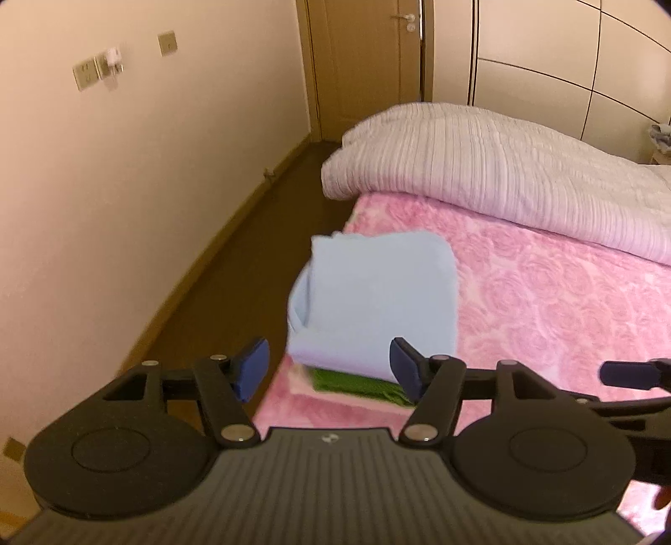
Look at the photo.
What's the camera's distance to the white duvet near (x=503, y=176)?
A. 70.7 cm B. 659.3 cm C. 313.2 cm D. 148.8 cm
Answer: A
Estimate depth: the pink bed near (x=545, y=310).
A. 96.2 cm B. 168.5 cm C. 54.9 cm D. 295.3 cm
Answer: C
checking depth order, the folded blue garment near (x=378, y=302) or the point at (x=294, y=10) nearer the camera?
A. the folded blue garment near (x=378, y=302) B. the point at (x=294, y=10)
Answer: A
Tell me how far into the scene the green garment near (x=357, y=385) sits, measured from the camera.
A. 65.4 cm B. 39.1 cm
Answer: B
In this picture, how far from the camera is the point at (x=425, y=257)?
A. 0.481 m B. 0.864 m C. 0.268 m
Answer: A
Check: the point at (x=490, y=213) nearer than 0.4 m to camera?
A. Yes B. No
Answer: B
